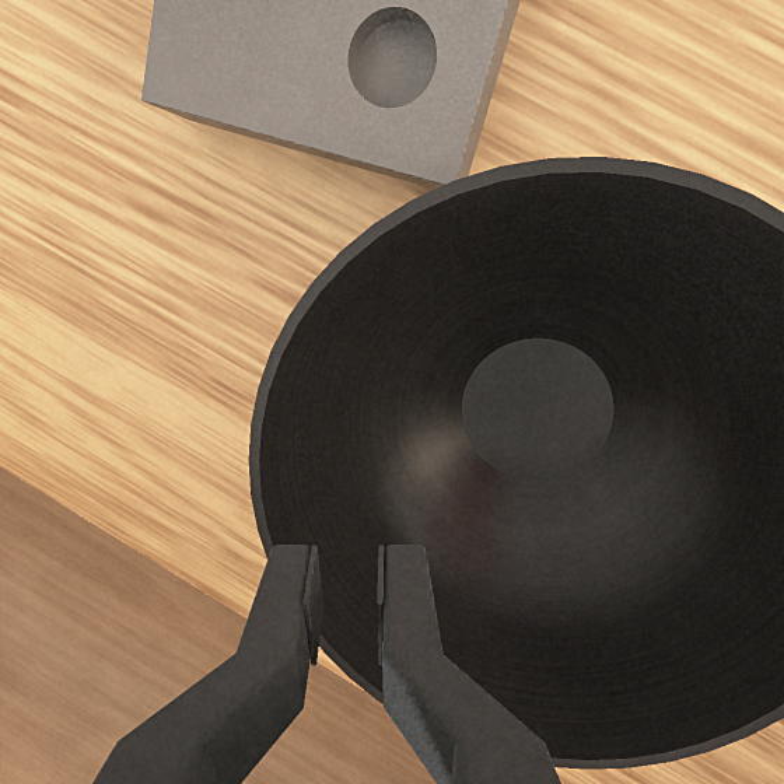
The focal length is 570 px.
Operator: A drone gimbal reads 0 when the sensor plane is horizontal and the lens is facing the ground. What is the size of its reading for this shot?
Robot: approximately 18 deg
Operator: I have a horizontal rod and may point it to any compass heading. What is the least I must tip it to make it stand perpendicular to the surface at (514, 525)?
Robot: approximately 54 deg
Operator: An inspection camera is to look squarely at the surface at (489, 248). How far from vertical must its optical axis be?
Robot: approximately 54 deg
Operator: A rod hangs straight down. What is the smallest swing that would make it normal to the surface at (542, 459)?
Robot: approximately 0 deg
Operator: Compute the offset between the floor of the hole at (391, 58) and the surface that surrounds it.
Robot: approximately 1.6 centimetres
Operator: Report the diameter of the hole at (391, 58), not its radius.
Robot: approximately 4.2 centimetres
